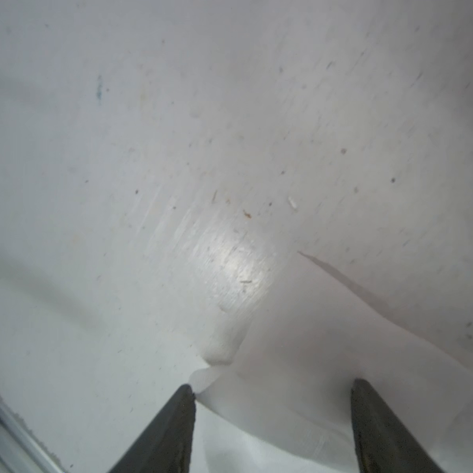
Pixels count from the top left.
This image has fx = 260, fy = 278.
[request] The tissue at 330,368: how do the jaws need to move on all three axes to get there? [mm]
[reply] right: 27 millimeters; up: 8 millimeters; forward: 5 millimeters
